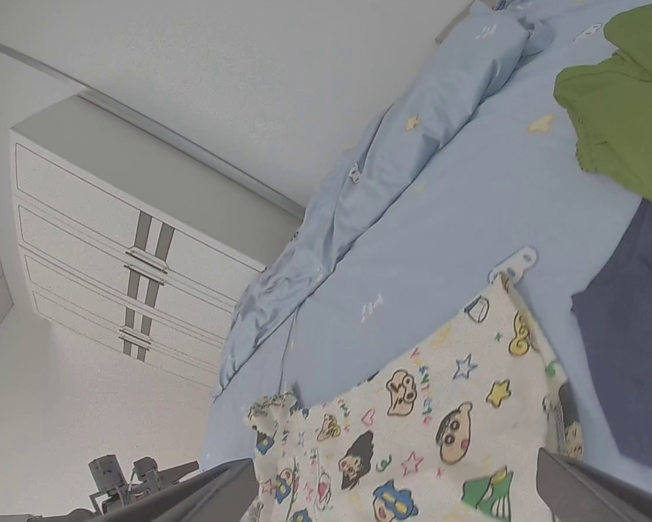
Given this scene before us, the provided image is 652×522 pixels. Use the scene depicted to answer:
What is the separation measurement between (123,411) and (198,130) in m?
2.314

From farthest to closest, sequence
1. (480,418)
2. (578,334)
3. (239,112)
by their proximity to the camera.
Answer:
(239,112)
(480,418)
(578,334)

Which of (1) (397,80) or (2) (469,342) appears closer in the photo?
(2) (469,342)

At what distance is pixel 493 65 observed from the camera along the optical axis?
0.412 metres

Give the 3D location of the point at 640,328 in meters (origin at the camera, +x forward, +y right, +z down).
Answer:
(0.112, 0.176, 0.032)

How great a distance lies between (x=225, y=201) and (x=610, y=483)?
1.731 metres

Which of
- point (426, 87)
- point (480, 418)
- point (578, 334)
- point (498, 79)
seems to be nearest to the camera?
point (578, 334)

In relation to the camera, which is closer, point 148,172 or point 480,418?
point 480,418

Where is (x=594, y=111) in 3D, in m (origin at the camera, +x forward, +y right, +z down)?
(0.168, 0.196, -0.126)

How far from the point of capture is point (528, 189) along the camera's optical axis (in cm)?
26.9

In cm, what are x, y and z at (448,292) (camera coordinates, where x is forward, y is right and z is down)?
(30.4, 12.9, 3.2)

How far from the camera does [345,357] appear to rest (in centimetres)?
43.1

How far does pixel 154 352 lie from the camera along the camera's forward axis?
210.6cm

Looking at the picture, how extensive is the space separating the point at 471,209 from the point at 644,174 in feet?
0.681

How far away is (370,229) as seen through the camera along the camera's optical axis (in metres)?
0.600

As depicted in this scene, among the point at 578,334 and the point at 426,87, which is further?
the point at 426,87

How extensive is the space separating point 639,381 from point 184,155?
1.942 m

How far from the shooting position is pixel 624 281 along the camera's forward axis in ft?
0.449

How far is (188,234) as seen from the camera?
4.642 ft

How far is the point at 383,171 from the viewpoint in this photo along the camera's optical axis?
0.584 m

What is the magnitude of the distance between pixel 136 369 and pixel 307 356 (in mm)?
2402

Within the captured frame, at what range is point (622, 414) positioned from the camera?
0.099 m

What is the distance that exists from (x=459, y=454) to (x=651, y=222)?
0.726ft
